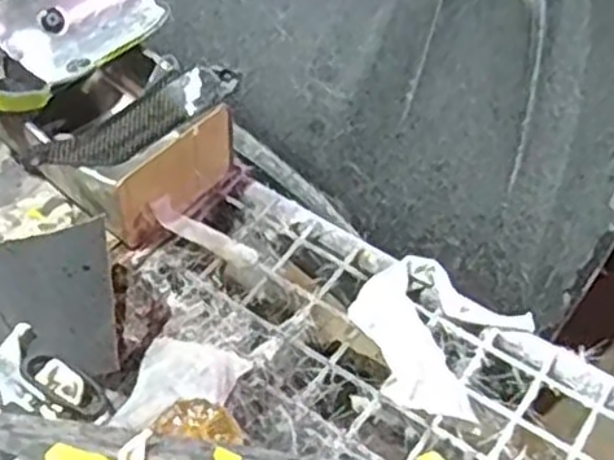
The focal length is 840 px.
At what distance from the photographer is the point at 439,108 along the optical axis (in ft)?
4.754

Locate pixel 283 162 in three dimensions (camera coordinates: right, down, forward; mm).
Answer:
(-49, -136, 1691)

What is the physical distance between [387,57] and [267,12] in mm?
280

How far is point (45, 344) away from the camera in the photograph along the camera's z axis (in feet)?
2.463

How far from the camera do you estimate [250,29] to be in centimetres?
164.3

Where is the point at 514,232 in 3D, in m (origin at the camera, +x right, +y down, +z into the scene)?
(0.349, 0.004, 1.449)

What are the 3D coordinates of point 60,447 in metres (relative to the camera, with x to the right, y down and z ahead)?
(-0.166, 0.147, 0.559)

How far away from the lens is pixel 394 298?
845 millimetres

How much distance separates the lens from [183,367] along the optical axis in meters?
0.756

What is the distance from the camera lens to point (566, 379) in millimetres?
812

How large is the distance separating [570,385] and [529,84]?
0.669 metres

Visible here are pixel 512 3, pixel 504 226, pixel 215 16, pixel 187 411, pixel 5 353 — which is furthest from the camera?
pixel 215 16

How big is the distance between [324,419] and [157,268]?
0.236 metres

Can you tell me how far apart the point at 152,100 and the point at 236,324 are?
248mm

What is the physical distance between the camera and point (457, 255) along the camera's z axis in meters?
1.522

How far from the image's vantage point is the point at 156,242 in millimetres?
874

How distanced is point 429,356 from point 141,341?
10.67 inches

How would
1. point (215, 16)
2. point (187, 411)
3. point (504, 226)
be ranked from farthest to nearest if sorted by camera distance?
point (215, 16)
point (504, 226)
point (187, 411)

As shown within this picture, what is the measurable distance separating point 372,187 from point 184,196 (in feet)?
2.412

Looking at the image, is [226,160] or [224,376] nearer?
[224,376]

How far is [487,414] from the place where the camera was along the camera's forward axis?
2.550ft

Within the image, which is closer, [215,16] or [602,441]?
[602,441]

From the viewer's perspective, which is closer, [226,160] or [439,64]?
[226,160]
